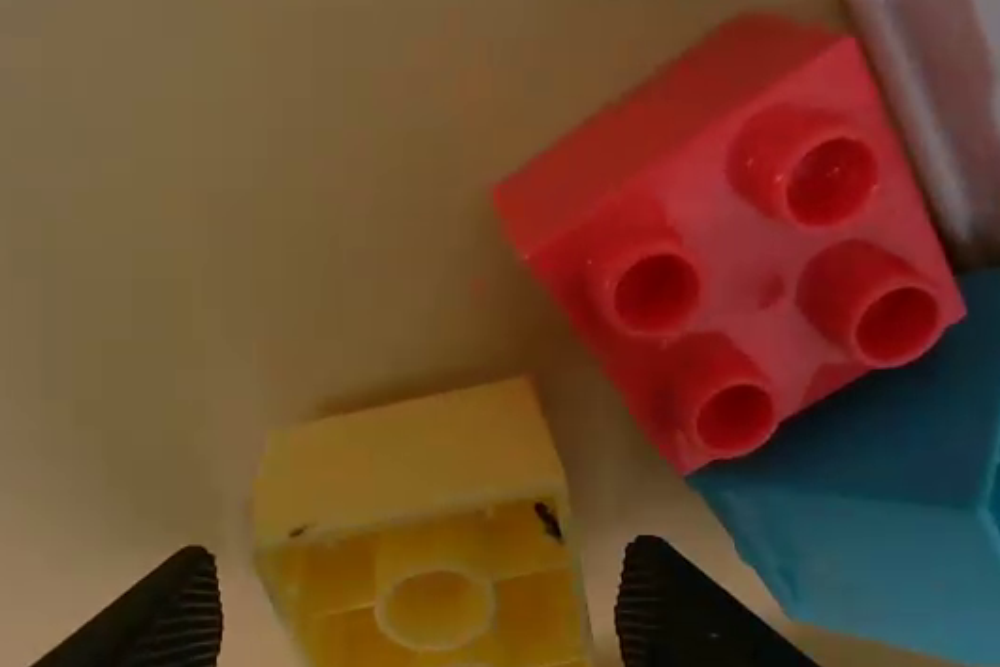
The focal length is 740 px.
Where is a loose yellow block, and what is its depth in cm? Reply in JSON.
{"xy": [413, 468], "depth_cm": 8.1}
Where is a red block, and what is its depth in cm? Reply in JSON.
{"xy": [761, 234], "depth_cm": 6.5}
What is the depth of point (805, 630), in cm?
11.5
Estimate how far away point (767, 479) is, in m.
0.081
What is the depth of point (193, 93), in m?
0.076
